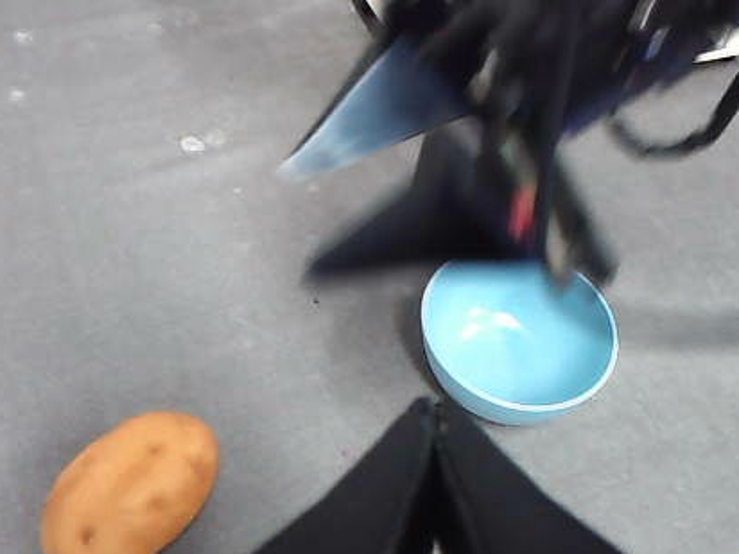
Does moving the blue bowl at x=517, y=339 to the image centre require increasing its x-coordinate?
[A] yes
[B] no
B
Which half of the photo would a careless crop have to discard to lose the potato, left or right?
[A] right
[B] left
B
For a person standing where the camera is and facing the same way, which hand, right or left, is nearer to the potato?
[A] left
[B] right
A
